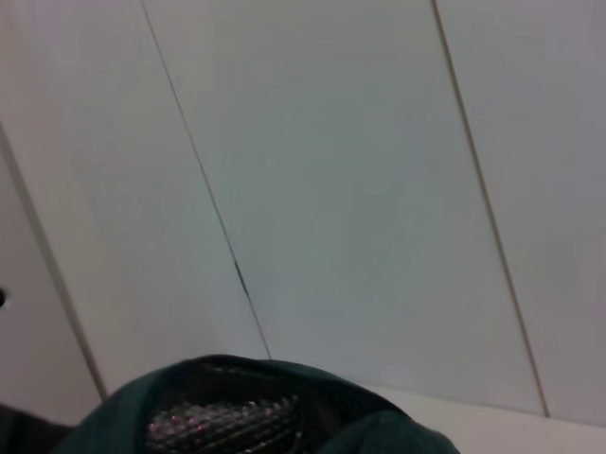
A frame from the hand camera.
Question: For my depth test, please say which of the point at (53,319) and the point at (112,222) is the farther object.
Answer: That would be the point at (53,319).

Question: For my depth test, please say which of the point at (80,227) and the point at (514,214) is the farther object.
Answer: That would be the point at (80,227).

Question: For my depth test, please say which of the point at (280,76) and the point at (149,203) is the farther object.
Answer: That would be the point at (149,203).

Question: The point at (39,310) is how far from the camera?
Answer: Around 47.6 inches.

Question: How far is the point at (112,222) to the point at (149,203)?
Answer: It comes to 5.7 inches.

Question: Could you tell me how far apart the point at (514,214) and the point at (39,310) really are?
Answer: Roughly 42.9 inches in a straight line.

